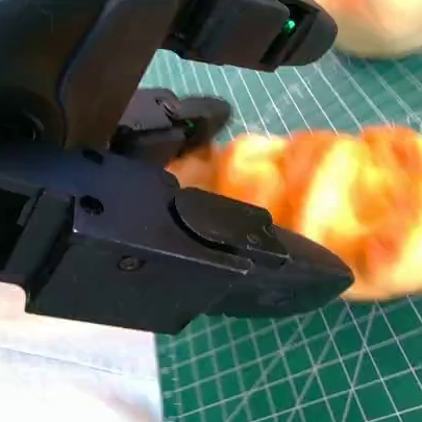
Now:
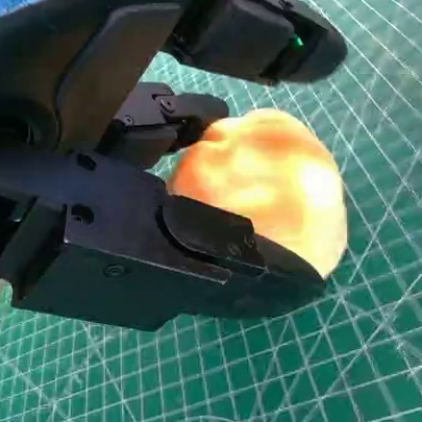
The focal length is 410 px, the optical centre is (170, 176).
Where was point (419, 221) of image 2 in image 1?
out of view
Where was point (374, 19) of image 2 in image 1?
out of view
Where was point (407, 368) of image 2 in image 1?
out of view
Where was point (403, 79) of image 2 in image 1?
out of view
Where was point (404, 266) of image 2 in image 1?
out of view
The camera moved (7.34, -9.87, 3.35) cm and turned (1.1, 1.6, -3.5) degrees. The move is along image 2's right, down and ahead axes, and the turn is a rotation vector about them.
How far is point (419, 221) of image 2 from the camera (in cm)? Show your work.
In image 1: out of view, so can't triangulate
Depth by eye: about 13.9 cm
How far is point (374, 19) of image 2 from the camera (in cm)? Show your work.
In image 1: out of view, so can't triangulate
Depth by eye: about 20.8 cm
